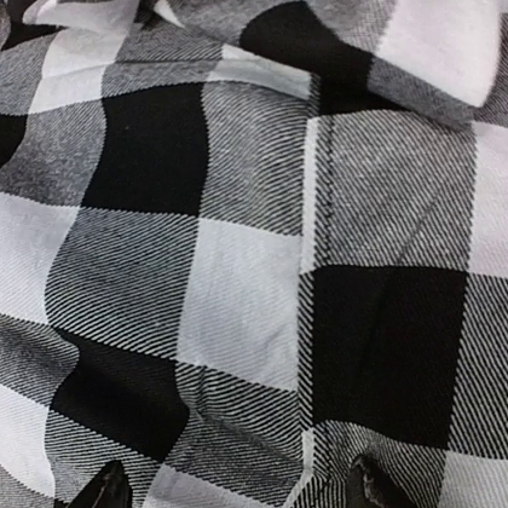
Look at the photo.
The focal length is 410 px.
Question: Is the cloth at pixel 227,238 at a distance of less than 90 millimetres from the tips of the gripper fingers? (Y/N)
Answer: Y

